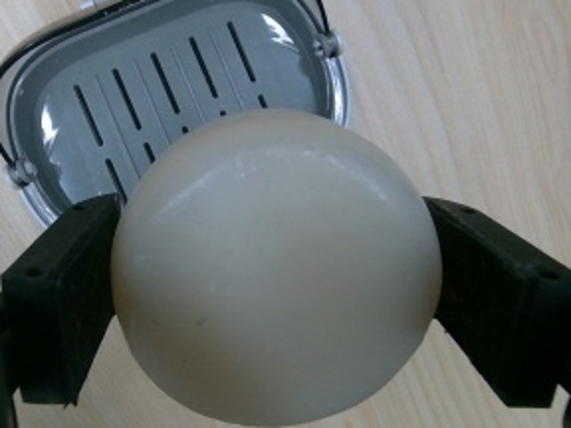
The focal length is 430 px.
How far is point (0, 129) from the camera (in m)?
0.156
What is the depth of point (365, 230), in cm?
7.6
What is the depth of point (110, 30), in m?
0.168
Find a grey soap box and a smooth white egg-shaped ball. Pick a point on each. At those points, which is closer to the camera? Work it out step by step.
Grey soap box: pixel (201, 42), depth ~ 17.6 cm
Smooth white egg-shaped ball: pixel (276, 264), depth ~ 7.7 cm
Compare the depths: 7.7 < 17.6
Closer: smooth white egg-shaped ball
